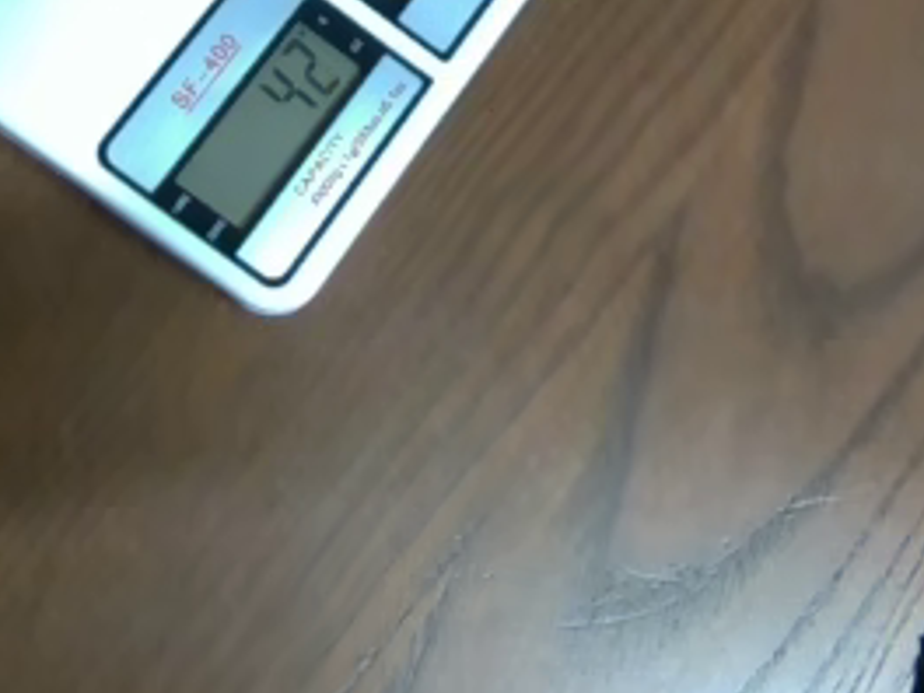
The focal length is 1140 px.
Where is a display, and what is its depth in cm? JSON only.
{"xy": [299, 85], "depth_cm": 28.2}
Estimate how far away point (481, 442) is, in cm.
28.6
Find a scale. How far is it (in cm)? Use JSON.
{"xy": [215, 15], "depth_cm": 28.0}
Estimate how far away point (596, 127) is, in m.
0.309
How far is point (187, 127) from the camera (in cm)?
27.4
